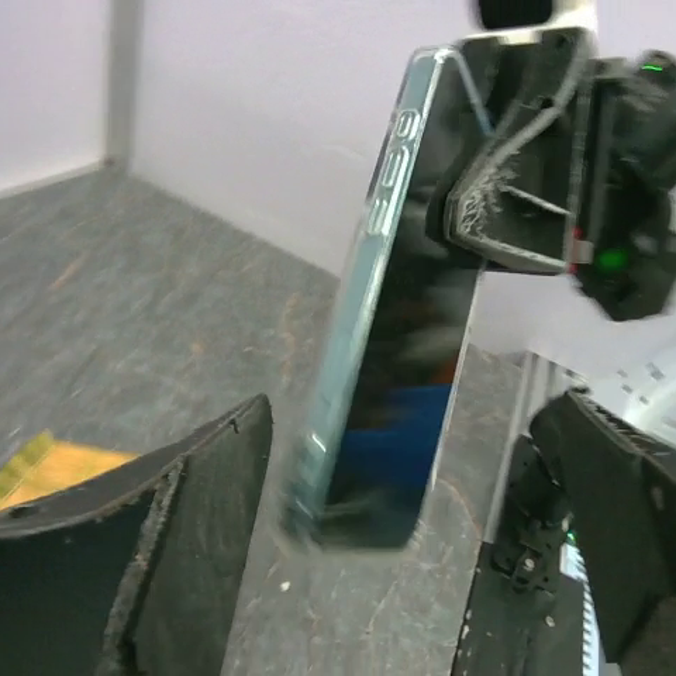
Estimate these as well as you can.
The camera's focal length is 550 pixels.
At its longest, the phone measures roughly 151 mm.
